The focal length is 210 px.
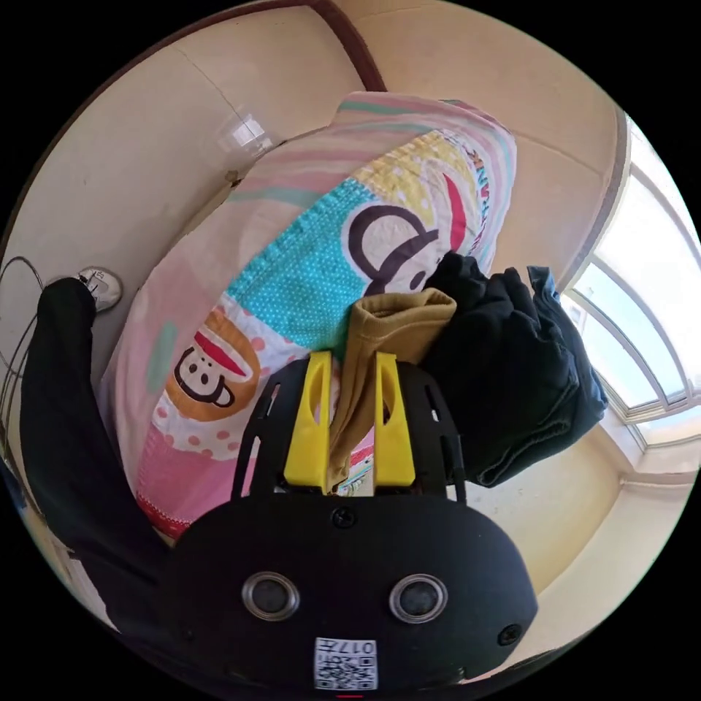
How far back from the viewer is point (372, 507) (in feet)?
0.16

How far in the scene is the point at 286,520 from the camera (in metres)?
0.04

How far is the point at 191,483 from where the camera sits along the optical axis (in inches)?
4.82

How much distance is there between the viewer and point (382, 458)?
0.07m

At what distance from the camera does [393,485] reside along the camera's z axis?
0.06m

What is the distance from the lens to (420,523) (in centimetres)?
4.3

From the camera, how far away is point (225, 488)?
148mm
